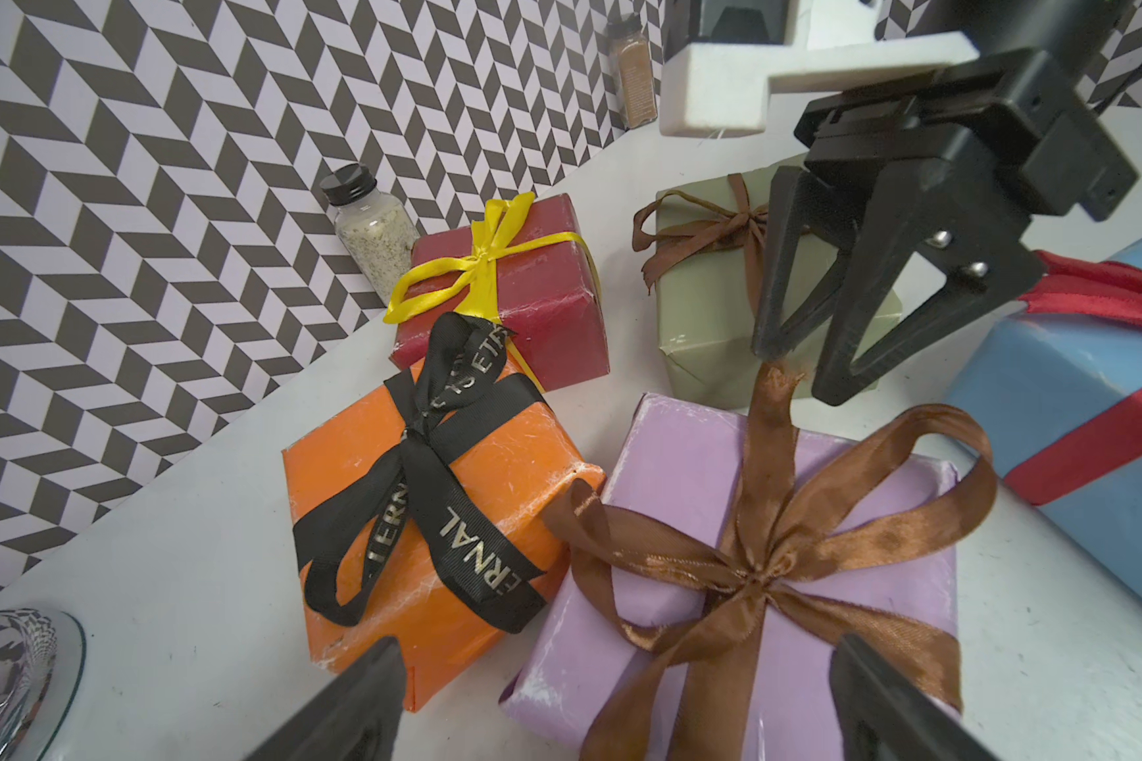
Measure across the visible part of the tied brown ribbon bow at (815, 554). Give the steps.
True span ~ 13.6 cm
Opposite edges: (574, 580), (959, 540)
Span in pixels = sqrt((959 - 574)**2 + (580 - 540)**2) = 387 px
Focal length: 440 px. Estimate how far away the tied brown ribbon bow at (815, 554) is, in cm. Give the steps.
Distance = focal length * true span / span in pixels = 440 * 13.6 / 387 = 15.5 cm
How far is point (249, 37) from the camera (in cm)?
34.0
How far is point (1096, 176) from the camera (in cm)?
13.3
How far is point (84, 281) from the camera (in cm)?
32.6
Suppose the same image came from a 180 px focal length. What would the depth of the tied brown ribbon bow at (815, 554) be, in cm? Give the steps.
Distance = focal length * true span / span in pixels = 180 * 13.6 / 387 = 6.3 cm
